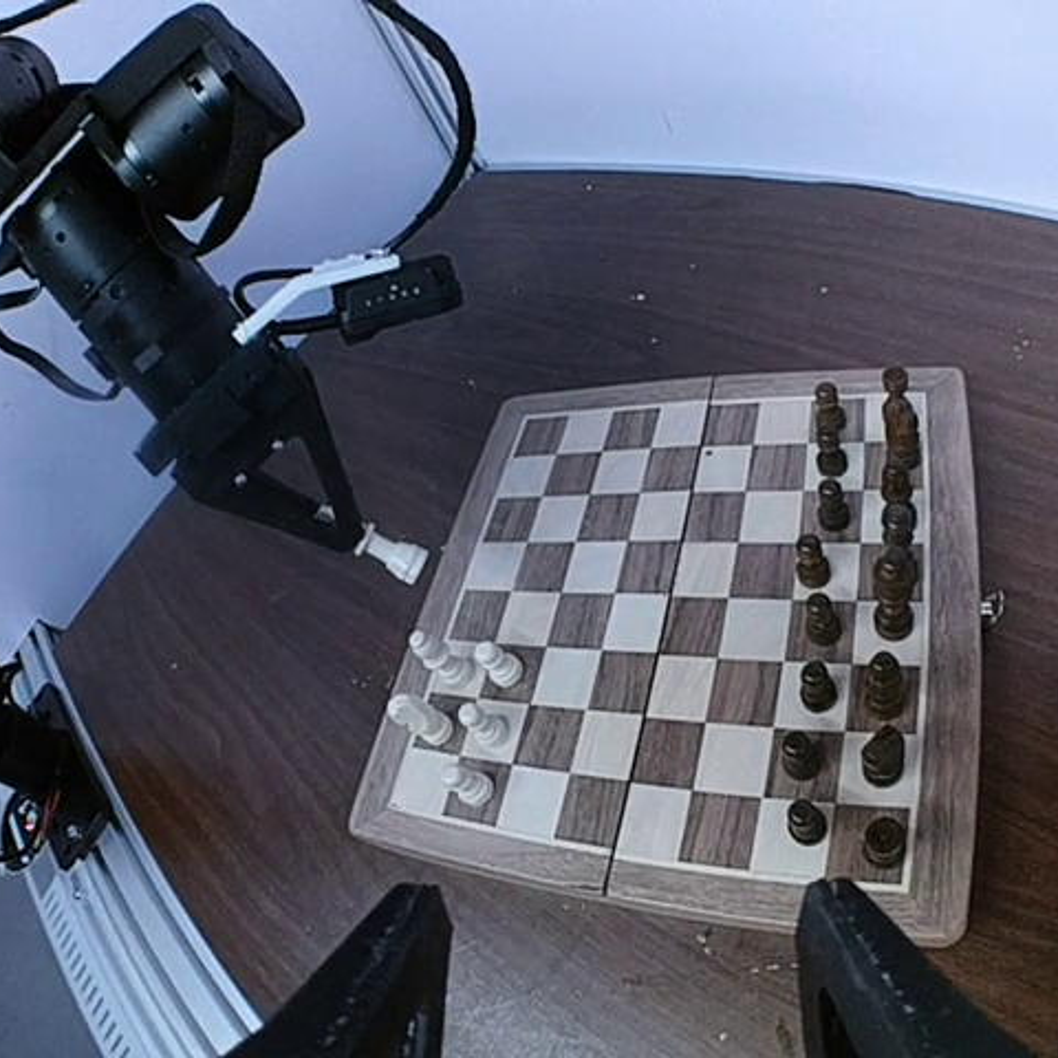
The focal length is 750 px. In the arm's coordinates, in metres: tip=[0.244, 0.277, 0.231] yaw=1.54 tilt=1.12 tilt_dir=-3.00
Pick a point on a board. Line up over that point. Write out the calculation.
Board: pixel (631, 519)
Where the gripper would land: (811, 984)
Error right in the image ≈ -0.059 m
Error up in the image ≈ 0.232 m
Image right, in the arm's axes = (cos(yaw), sin(yaw)) = (cos(1.54), sin(1.54)) = (0.031, 1.000)
Image up, in the arm's axes = (-sin(yaw), cos(yaw)) = (-1.000, 0.031)
Move = error right × image right + error up × image up = -0.059 × (0.031, 1.000) + 0.232 × (-1.000, 0.031) = (-0.234, -0.052) m
Target = tip + move = (0.244, 0.277) + (-0.234, -0.052) = (0.010, 0.225) m
Distance to move = √((-0.234)² + (-0.052)²) = 0.240 m
Lined up before the move (within 0.02 m)? 0.240 ≥ 0.02, so no
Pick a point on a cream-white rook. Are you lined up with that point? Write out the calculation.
Cream-white rook: pixel (406, 710)
Where the gripper would land: (811, 984)
Error right in the image ≈ -0.161 m
Error up in the image ≈ 0.125 m
Image right, in the arm's axes = (cos(yaw), sin(yaw)) = (cos(1.54), sin(1.54)) = (0.031, 1.000)
Image up, in the arm's axes = (-sin(yaw), cos(yaw)) = (-1.000, 0.031)
Move = error right × image right + error up × image up = -0.161 × (0.031, 1.000) + 0.125 × (-1.000, 0.031) = (-0.130, -0.157) m
Target = tip + move = (0.244, 0.277) + (-0.130, -0.157) = (0.114, 0.120) m
Distance to move = √((-0.130)² + (-0.157)²) = 0.204 m
Lined up (within 0.02 m)? 0.204 ≥ 0.02, so no
